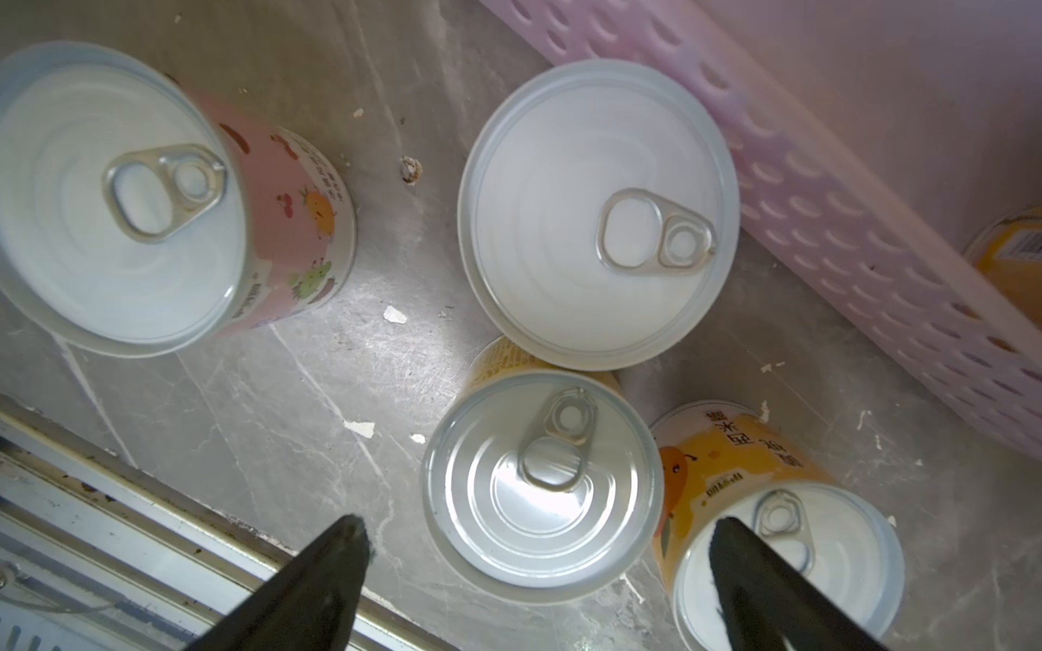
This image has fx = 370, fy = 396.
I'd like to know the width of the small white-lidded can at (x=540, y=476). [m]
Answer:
0.076 m
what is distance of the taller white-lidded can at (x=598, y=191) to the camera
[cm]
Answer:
10.1 cm
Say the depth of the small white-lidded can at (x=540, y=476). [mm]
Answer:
117 mm
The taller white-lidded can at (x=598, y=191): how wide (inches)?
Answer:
3.0 in
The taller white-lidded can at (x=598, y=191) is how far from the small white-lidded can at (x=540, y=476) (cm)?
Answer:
8.2 cm
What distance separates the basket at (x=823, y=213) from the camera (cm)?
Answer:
9.3 cm
